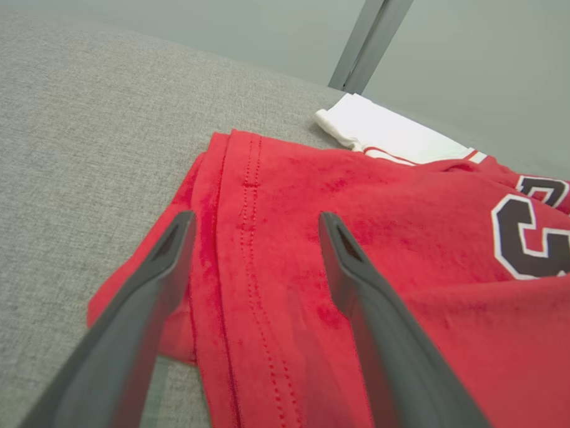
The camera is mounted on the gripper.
**Question:** Estimate how far from the lens the point at (373, 247) is.
**Answer:** 0.152 m.

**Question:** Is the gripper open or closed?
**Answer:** The gripper is open.

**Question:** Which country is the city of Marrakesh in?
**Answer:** Marrakesh is in Morocco.

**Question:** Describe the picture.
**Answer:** A gripper is over a red garment with black and white markings, lying on a grey fabric surface.

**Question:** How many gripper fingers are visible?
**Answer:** Two gripper fingers are visible.

**Question:** How much distance separates the camera from the point at (25, 212)?
**Answer:** 0.116 m.

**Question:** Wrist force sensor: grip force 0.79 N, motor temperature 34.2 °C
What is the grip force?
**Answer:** 0.79 N

**Question:** Please report the distance between the lens and the stitched hem at (238, 177).
**Answer:** 0.143 m.

